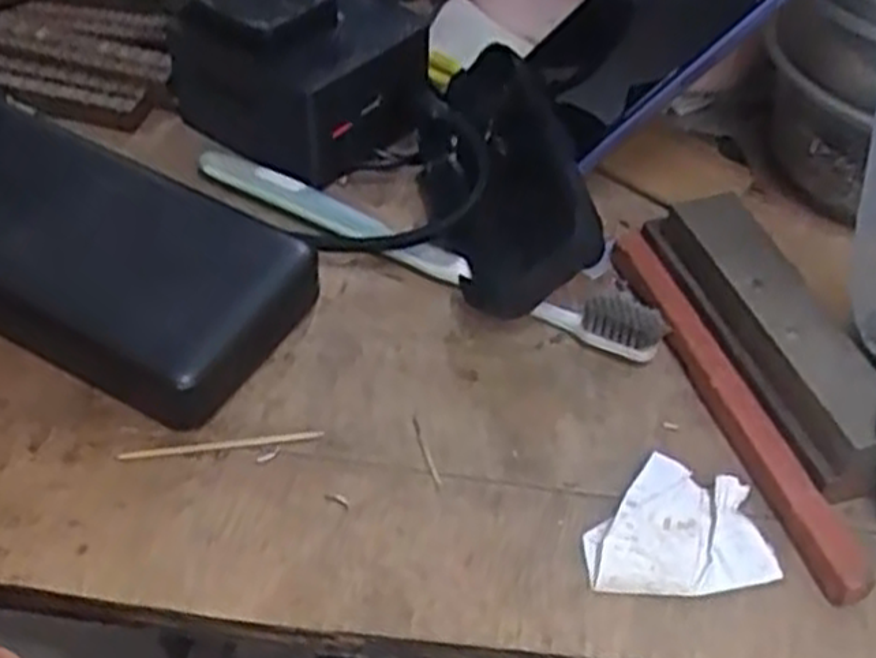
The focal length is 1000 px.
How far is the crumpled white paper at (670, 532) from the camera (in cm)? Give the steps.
Opposite edges: (583, 552), (774, 552)
Physical size ~ 5.6 cm
Size in the image = 774 - 583 = 191 px
Distance = focal length * physical size / size in the image = 1000 * 5.6 / 191 = 29.3 cm
